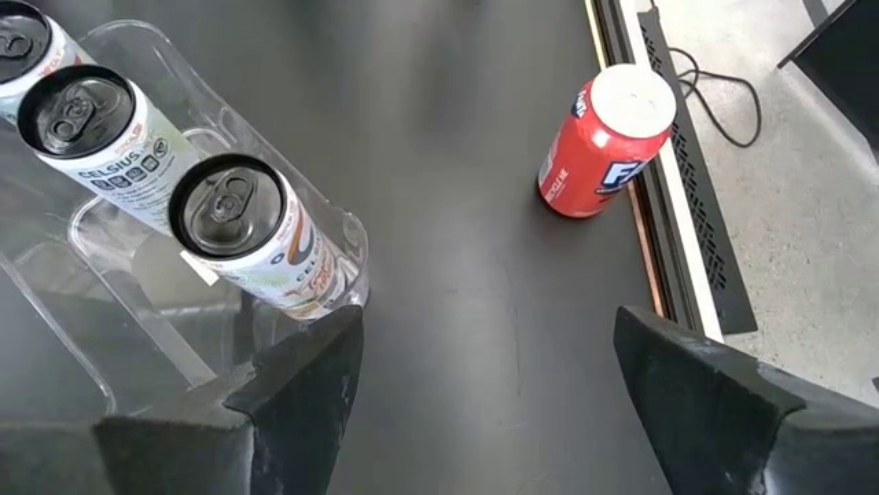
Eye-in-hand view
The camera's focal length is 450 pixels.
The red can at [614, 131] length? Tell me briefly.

About 0.127 m.

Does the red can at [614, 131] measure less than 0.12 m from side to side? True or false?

true

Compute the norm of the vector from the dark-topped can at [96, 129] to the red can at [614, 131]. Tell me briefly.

Roughly 0.281 m.

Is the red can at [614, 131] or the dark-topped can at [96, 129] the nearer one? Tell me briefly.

The dark-topped can is nearer the lens.

